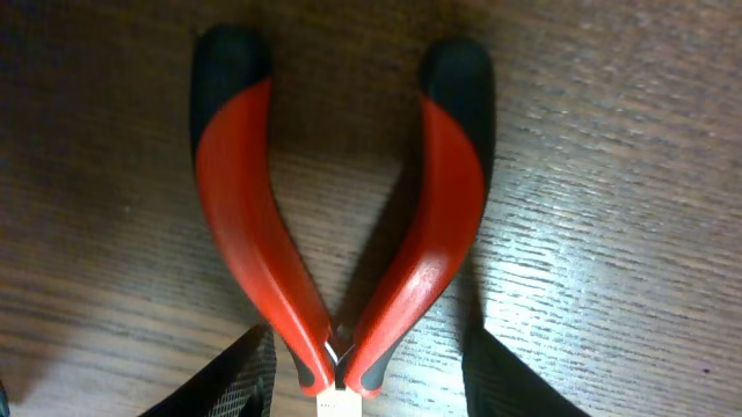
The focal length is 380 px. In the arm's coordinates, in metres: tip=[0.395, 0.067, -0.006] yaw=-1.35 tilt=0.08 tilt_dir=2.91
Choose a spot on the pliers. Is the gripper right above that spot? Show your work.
Pliers: pixel (230, 81)
Spot straight below the gripper: (366, 345)
Offset right in the picture ~ -0.022 m
Offset up in the picture ~ 0.064 m
Picture right, in the arm's axes = (cos(yaw), sin(yaw)) = (cos(-1.35), sin(-1.35)) = (0.219, -0.976)
Picture up, in the arm's axes = (-sin(yaw), cos(yaw)) = (0.976, 0.219)
Move = offset right * picture right + offset up * picture up = -0.022 * (0.219, -0.976) + 0.064 * (0.976, 0.219) = (0.058, 0.035) m
Target = tip + move = (0.395, 0.067) + (0.058, 0.035) = (0.453, 0.102) m
Length of the move = sqrt(0.058**2 + 0.035**2) = 0.068 m
Lined up (within 0.02 m)? 0.068 >= 0.02, so no
